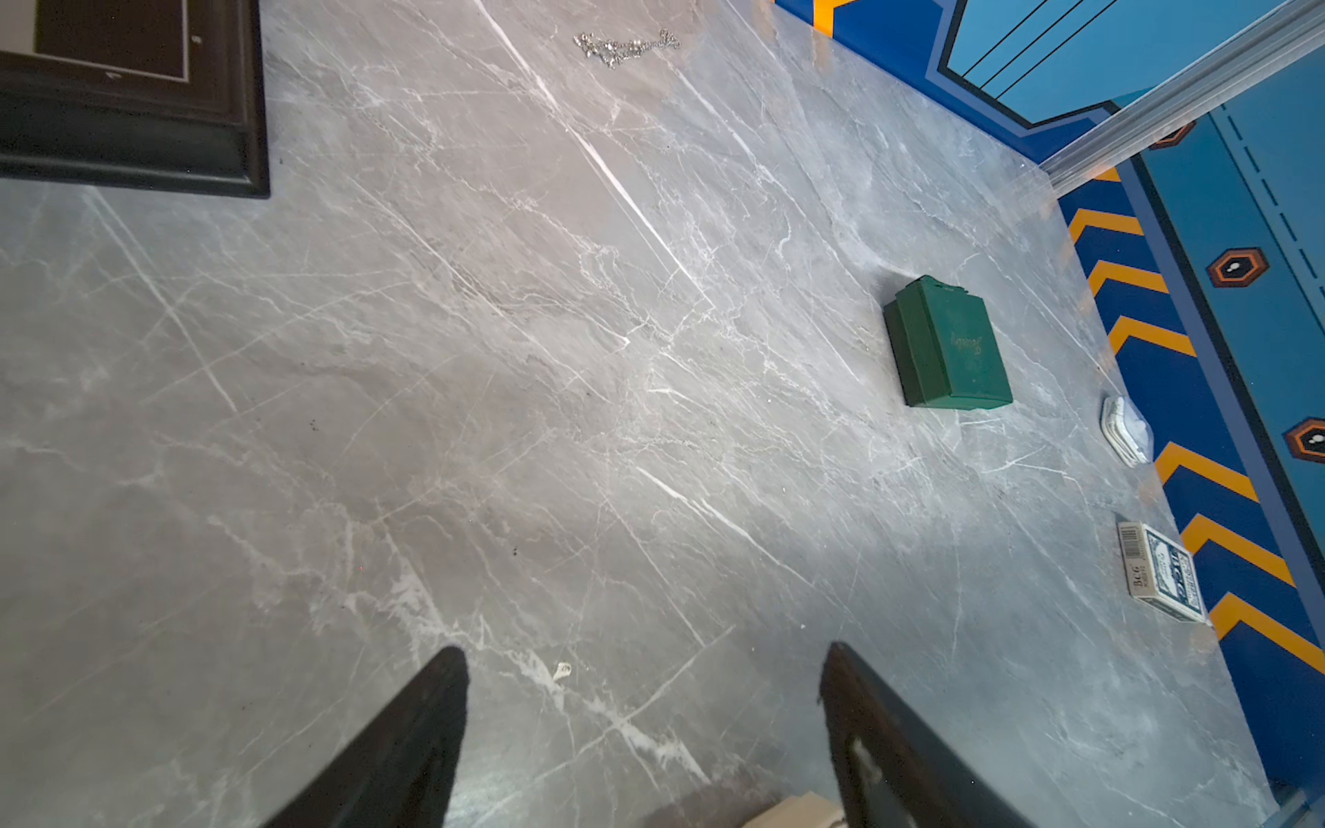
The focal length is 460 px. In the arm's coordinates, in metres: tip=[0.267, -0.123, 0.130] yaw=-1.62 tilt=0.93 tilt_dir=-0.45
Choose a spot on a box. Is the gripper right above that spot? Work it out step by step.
Box: pixel (940, 332)
Where the gripper would land: (518, 631)
Error right in the picture ≈ 0.278 m
Error up in the picture ≈ 0.181 m
Picture right, in the arm's axes = (cos(yaw), sin(yaw)) = (cos(-1.62), sin(-1.62)) = (-0.049, -0.999)
Picture up, in the arm's axes = (-sin(yaw), cos(yaw)) = (0.999, -0.049)
Move = error right × picture right + error up × picture up = 0.278 × (-0.049, -0.999) + 0.181 × (0.999, -0.049) = (0.167, -0.287) m
Target = tip + move = (0.267, -0.123) + (0.167, -0.287) = (0.434, -0.410) m
Distance to move = √(0.167² + (-0.287)²) = 0.332 m
Lined up (within 0.02 m)? 0.332 ≥ 0.02, so no
